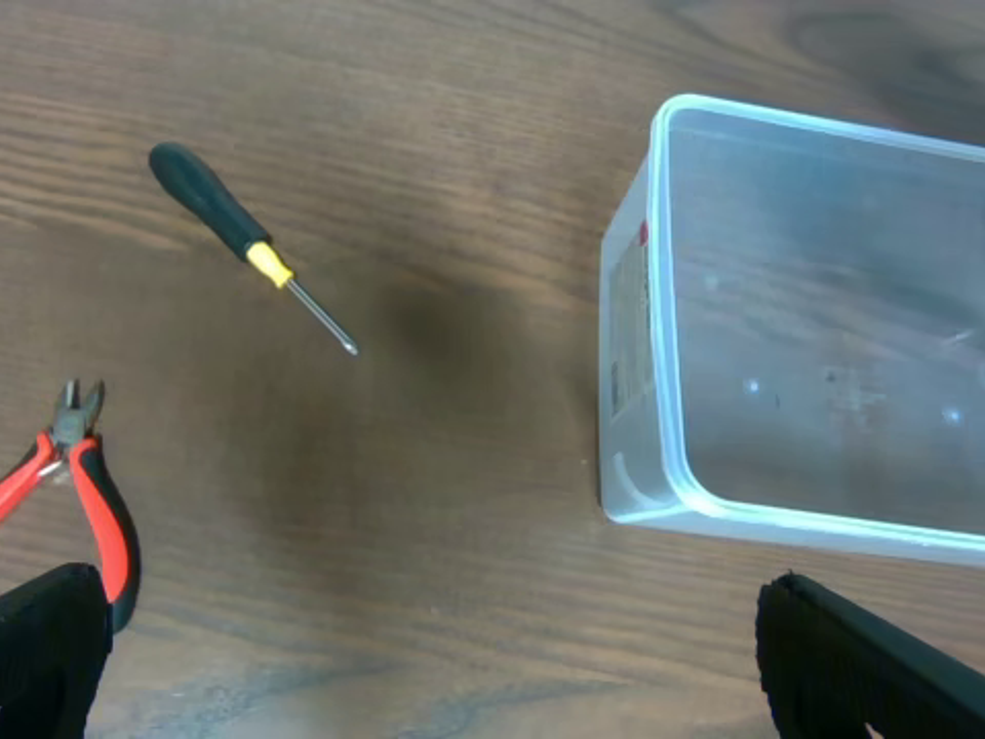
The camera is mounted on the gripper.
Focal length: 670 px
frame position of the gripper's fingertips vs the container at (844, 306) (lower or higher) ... lower
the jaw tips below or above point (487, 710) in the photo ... above
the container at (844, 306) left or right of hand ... right
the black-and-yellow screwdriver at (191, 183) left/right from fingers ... 5 inches left
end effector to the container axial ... 11 inches
